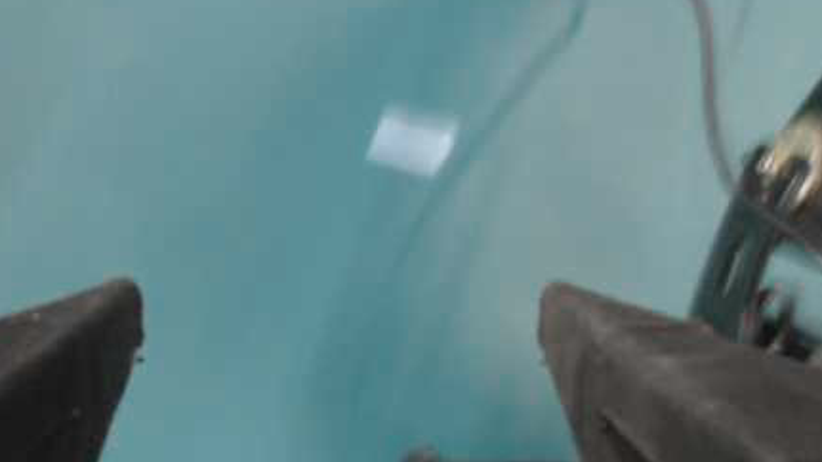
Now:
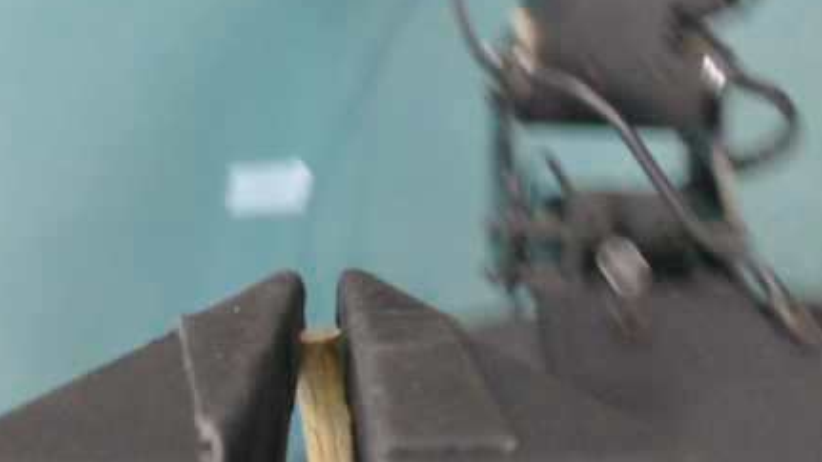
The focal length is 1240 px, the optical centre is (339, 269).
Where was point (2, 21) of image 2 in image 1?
out of view
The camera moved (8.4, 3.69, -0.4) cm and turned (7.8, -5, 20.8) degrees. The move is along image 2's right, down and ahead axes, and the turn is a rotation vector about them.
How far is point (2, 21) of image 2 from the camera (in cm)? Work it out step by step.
Match in image 1: out of view, so can't triangulate
Depth by eye ≈ 47.6 cm
